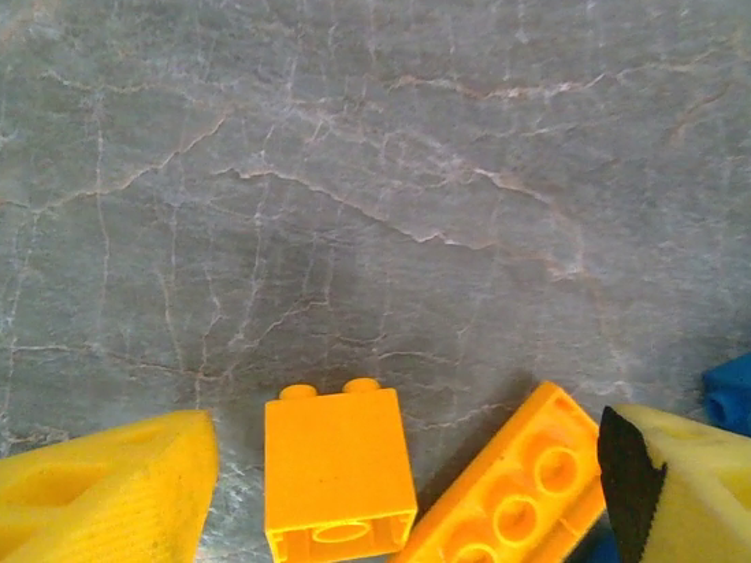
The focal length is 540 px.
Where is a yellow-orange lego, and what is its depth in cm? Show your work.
Position in the image: (341, 493)
Edges: (265, 478), (408, 463)
Size in pixels = √((408 − 265)² + (478 − 463)²) = 144 px
Real size ≈ 3.1 cm
Distance = focal length × real size / size in pixels = 540 × 3.1 / 144 = 11.6 cm
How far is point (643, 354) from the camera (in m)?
0.158
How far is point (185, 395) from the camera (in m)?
0.135
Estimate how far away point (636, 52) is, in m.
0.161
